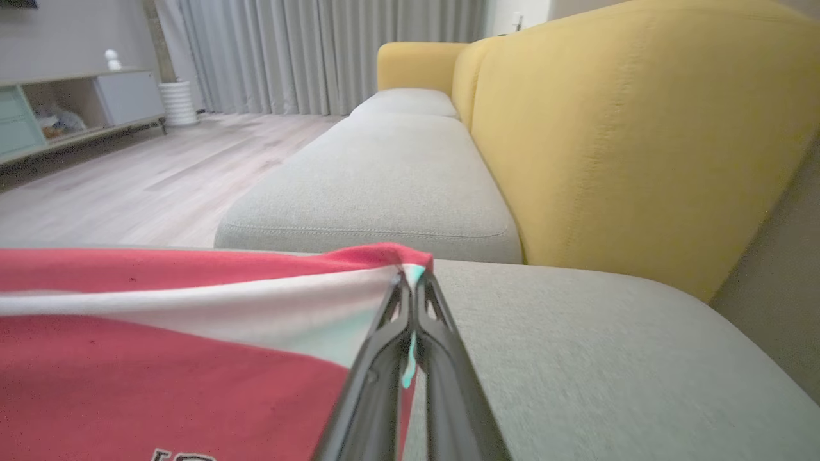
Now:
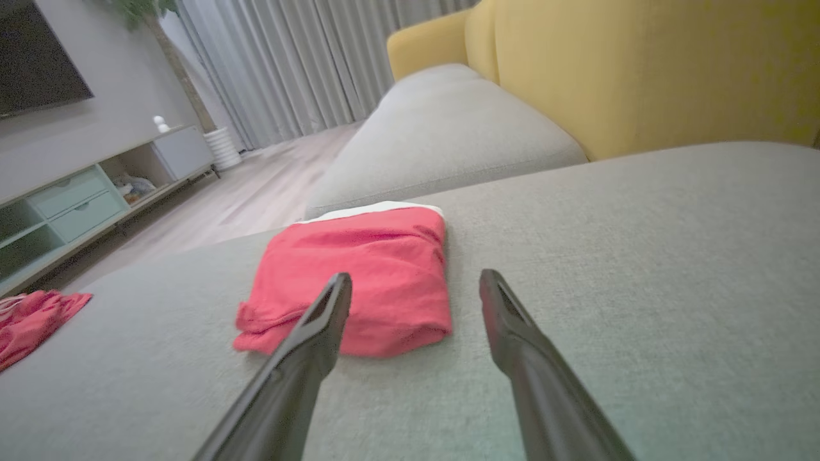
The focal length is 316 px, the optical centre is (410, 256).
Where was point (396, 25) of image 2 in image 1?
[393, 31]
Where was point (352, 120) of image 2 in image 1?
[327, 113]
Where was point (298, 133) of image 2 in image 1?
[267, 110]
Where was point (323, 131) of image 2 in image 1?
[294, 115]
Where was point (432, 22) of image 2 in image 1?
[427, 44]
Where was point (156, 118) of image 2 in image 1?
[109, 52]
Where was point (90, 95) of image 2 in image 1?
[32, 5]
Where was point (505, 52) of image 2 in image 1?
[482, 102]
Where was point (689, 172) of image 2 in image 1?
[594, 323]
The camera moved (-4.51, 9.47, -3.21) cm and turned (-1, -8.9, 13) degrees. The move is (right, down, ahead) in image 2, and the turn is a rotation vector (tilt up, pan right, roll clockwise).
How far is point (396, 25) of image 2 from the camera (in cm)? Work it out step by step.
Same point in image 1: (393, 31)
Lens distortion: small
Corrected for the turn = (393, 31) rotated by (1, 8.9, -13) degrees = (391, 29)
Parallax in x = 391 - 396 = -5 px, too small to triangulate
Depth by eye: about 310.1 cm
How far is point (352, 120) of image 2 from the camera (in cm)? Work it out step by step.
Same point in image 1: (327, 113)
Lens distortion: small
Corrected for the turn = (327, 113) rotated by (1, 8.9, -13) degrees = (348, 128)
Parallax in y = 128 - 120 = 8 px, too small to triangulate
Depth by eye: about 359.5 cm
